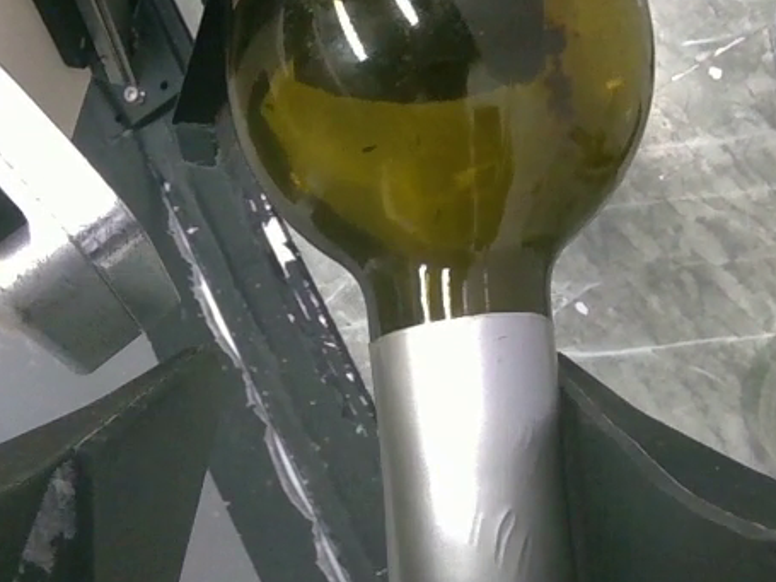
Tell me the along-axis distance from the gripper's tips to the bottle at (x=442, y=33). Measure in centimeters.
0.9 cm
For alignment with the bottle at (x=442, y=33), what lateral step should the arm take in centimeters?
right 1.2 cm
